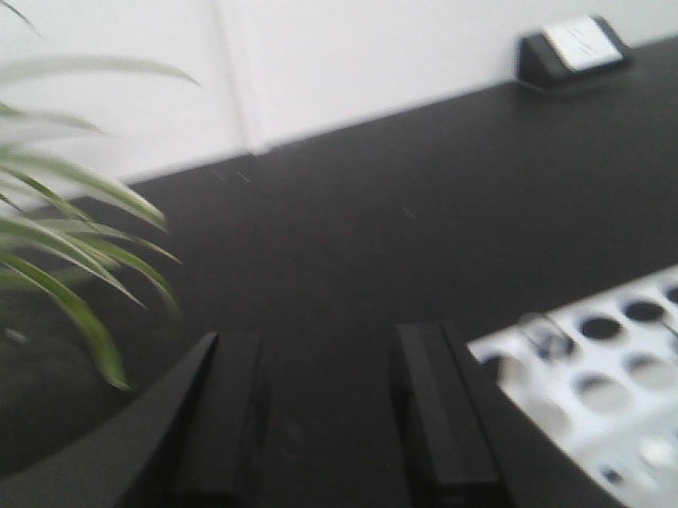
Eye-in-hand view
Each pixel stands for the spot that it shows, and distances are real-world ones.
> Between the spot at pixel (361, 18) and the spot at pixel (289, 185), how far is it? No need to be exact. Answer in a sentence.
Going straight from the spot at pixel (289, 185) to the spot at pixel (361, 18) covers 26 cm.
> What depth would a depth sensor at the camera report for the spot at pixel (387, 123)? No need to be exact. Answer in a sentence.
The camera is separated from the spot at pixel (387, 123) by 80 cm.
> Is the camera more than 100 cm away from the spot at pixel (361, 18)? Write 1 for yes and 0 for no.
0
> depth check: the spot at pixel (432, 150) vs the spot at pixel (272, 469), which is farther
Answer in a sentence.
Between the spot at pixel (432, 150) and the spot at pixel (272, 469), the greater distance from the camera belongs to the spot at pixel (432, 150).
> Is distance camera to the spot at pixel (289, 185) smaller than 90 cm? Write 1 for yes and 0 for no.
1
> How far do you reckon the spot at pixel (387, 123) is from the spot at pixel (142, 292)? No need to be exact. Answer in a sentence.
As the crow flies, the spot at pixel (387, 123) to the spot at pixel (142, 292) is 45 cm.
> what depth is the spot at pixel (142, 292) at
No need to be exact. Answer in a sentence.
Looking through the camera, the spot at pixel (142, 292) is about 53 cm away.
